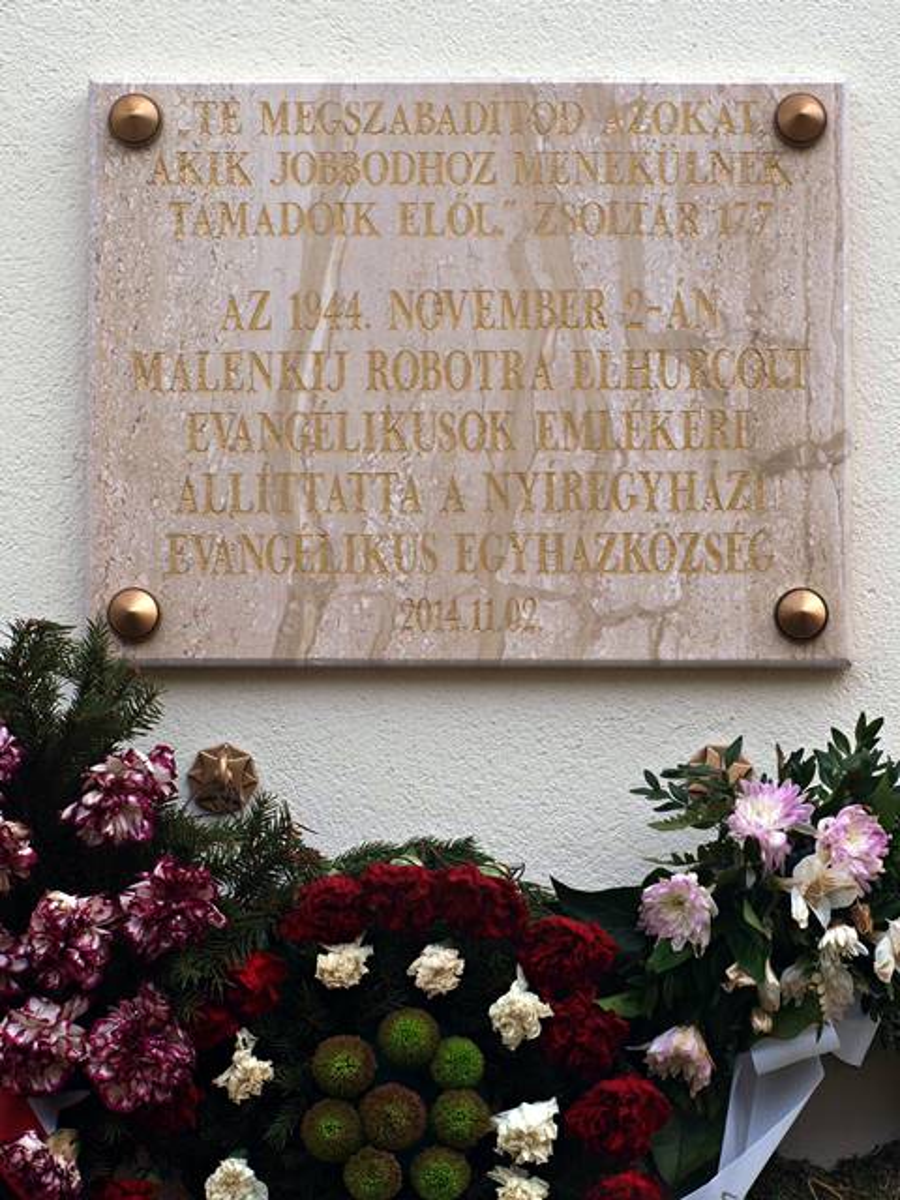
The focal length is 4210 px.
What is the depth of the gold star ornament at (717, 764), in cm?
335.0
